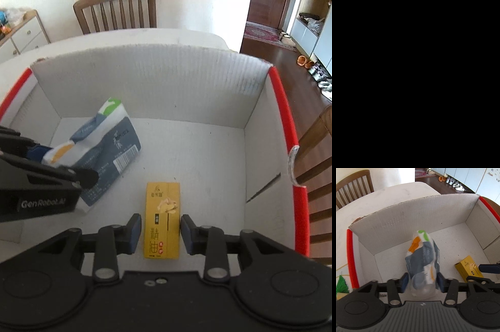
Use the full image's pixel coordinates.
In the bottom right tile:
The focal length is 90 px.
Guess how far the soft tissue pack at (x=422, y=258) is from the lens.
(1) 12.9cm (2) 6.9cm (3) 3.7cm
1
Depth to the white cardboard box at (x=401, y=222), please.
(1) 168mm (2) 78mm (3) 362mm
1
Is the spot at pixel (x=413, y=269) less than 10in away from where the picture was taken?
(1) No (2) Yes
2
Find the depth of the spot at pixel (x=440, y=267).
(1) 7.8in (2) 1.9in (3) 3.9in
1
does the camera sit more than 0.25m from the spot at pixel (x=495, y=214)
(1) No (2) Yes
1
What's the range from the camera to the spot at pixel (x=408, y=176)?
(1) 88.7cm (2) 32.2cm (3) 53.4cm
1
